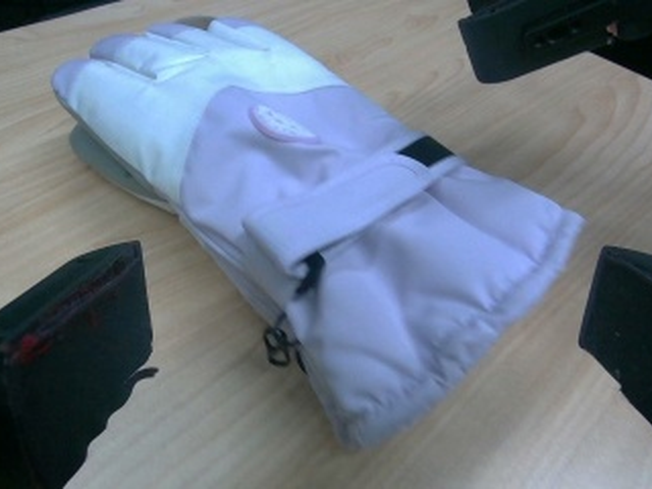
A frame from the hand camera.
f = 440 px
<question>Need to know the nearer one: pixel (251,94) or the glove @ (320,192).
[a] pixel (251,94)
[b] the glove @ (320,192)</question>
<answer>b</answer>
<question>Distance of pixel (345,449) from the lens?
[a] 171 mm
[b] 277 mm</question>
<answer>a</answer>
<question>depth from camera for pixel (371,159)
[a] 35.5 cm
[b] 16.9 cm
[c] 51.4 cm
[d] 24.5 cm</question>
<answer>b</answer>
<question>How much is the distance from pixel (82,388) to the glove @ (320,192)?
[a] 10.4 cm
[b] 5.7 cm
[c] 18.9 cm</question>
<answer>a</answer>
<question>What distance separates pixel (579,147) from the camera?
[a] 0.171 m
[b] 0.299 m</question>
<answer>b</answer>
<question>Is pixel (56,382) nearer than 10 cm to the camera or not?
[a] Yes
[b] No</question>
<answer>a</answer>
